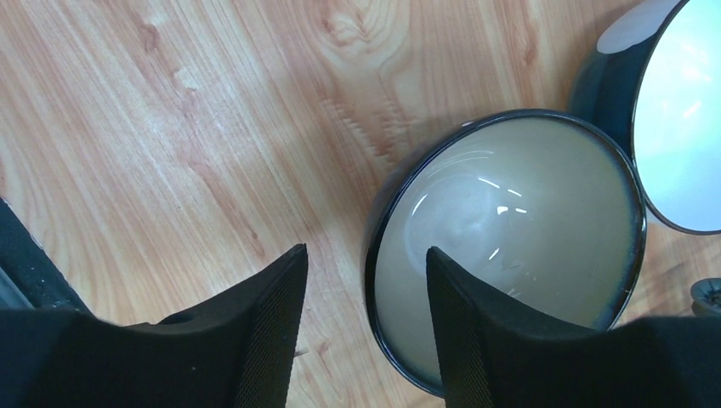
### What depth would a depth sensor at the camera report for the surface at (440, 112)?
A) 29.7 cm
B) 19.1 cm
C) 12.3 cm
B

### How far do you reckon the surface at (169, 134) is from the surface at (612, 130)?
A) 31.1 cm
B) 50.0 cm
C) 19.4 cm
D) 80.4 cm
C

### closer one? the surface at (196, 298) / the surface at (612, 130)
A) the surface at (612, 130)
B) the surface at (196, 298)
A

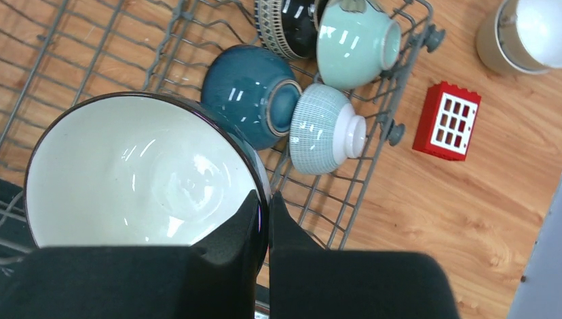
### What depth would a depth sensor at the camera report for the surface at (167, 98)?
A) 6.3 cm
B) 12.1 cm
B

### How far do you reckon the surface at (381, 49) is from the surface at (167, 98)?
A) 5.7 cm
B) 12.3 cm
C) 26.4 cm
C

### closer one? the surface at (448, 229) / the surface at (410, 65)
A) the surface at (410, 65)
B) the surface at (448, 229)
A

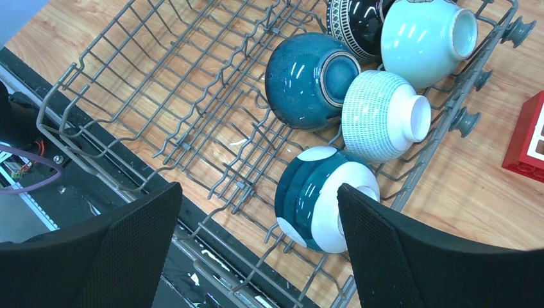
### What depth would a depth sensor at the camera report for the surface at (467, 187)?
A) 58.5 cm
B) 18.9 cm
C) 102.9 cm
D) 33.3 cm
D

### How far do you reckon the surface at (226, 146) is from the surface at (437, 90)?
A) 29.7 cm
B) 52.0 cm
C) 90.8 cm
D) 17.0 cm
A

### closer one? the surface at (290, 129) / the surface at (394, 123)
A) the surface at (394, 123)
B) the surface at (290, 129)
A

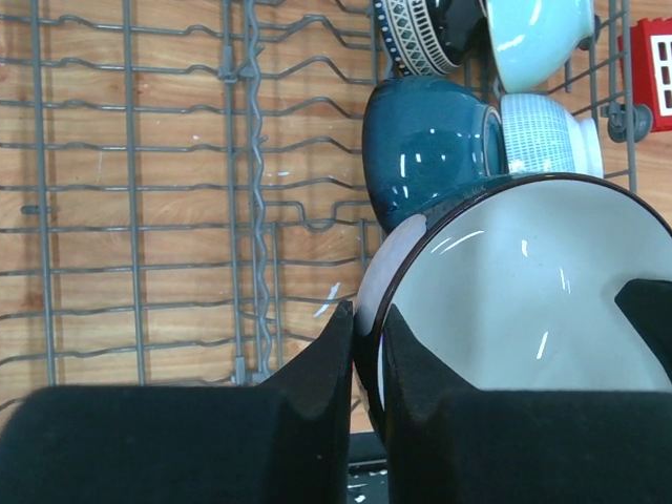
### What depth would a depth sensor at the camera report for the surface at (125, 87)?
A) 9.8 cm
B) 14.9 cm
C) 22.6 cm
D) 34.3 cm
D

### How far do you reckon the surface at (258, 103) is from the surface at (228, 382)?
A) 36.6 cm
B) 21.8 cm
B

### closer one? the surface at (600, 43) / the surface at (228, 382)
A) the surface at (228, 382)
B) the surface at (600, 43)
A

